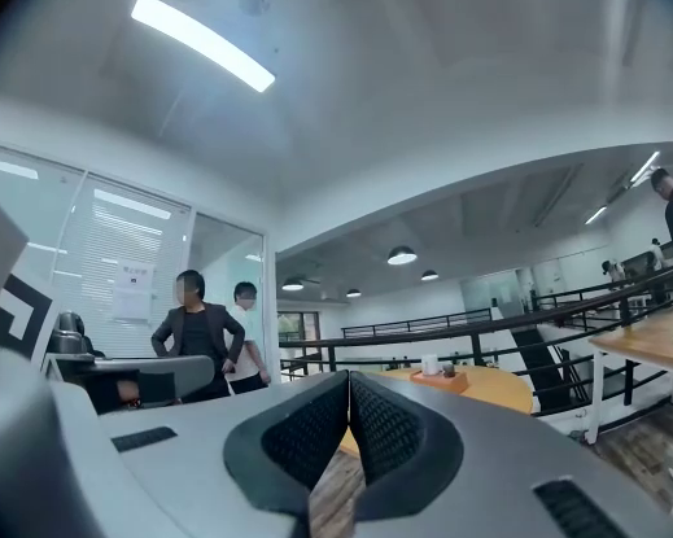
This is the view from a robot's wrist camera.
The vector from the tray located at 445,380 to the railing located at 520,320 has a length of 0.9 m.
The camera's distance to the surface at 302,204 comes out to 2.4 m.
Measured from the camera, the closer of the surface at 495,132 and the railing located at 520,320 is the railing located at 520,320.
In terms of distance to the camera, between the tray located at 445,380 and the surface at 239,327 the larger belongs to the surface at 239,327.
